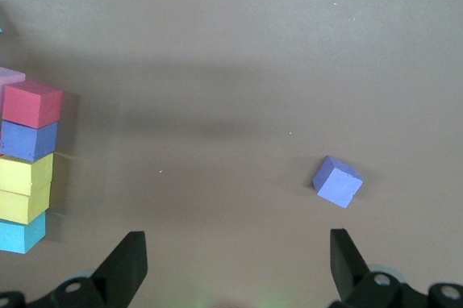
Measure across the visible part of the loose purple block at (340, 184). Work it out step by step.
Actual size ≈ 7.7 cm
Edges: (318, 170), (355, 194)
Size in the image = sqrt((355 - 318)^2 + (194 - 170)^2) = 44 px
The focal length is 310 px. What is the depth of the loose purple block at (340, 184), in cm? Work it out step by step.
Depth = focal length * actual size / size in the image = 310 * 7.7 / 44 = 54.2 cm
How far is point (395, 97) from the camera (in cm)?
55.0
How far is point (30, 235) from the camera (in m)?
0.59
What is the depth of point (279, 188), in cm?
60.2
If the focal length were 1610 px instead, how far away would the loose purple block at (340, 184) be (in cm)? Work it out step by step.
Depth = focal length * actual size / size in the image = 1610 * 7.7 / 44 = 281.8 cm
